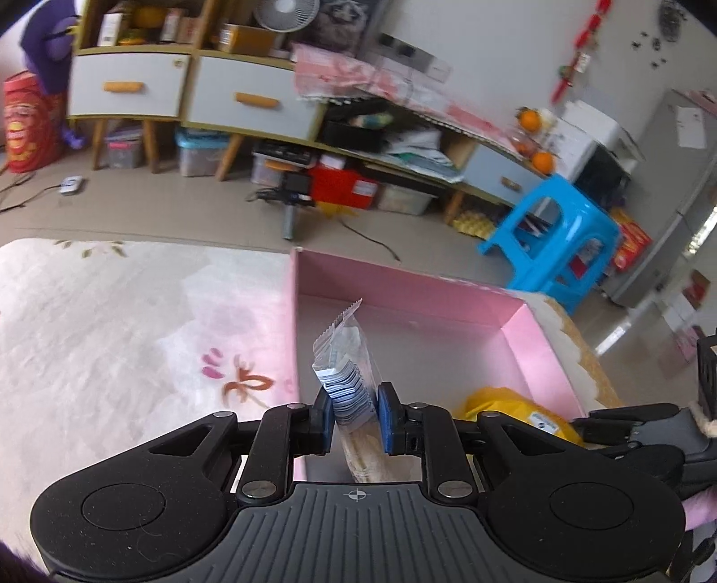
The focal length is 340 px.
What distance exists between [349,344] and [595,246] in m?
1.749

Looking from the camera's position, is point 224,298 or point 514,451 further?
point 224,298

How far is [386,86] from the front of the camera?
2.668 feet

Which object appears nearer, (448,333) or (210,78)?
(448,333)

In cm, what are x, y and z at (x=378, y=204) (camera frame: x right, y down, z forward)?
(7.0, -37.5, 114.5)

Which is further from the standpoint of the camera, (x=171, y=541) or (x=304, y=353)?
(x=304, y=353)

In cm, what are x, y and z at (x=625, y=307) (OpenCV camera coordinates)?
(181.8, -1.8, 174.0)

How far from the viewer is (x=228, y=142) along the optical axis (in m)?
0.853

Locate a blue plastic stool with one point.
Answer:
(551, 233)

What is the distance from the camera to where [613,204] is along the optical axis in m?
1.273

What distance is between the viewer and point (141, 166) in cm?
82.3

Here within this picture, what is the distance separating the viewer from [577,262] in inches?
56.38

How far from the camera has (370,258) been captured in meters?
0.938

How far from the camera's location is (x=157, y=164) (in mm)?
819

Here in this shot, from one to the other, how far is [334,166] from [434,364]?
2.875 ft

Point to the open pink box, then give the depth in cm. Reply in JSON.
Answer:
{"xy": [403, 287], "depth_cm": 28.4}

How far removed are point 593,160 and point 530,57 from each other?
0.516m

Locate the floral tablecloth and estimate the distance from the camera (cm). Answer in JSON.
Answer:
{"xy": [135, 336], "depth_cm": 19.0}

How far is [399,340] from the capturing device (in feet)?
0.907

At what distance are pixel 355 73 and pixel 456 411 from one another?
915mm

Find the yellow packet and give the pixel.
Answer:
(516, 412)
